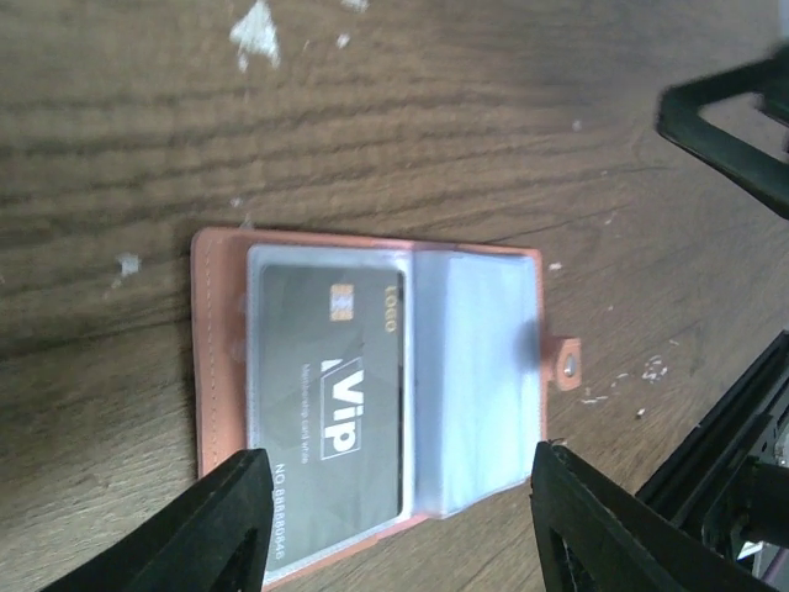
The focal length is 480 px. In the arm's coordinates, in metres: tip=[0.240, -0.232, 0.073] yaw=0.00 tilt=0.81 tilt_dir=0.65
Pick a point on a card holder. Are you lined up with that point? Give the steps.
Card holder: pixel (475, 384)
Going straight down, the gripper lands at: (280, 428)
Offset right in the image ≈ 0.082 m
Offset up in the image ≈ 0.004 m
Image right, in the arm's axes = (cos(yaw), sin(yaw)) = (cos(0.00), sin(0.00)) = (1.000, 0.000)
Image up, in the arm's axes = (-sin(yaw), cos(yaw)) = (0.000, 1.000)
Move = offset right × image right + offset up × image up = 0.082 × (1.000, 0.000) + 0.004 × (0.000, 1.000) = (0.082, 0.004) m
Target = tip + move = (0.240, -0.232) + (0.082, 0.004) = (0.322, -0.228) m
Distance to move = √(0.082² + 0.004²) = 0.082 m
Lined up (within 0.02 m)? 0.082 ≥ 0.02, so no
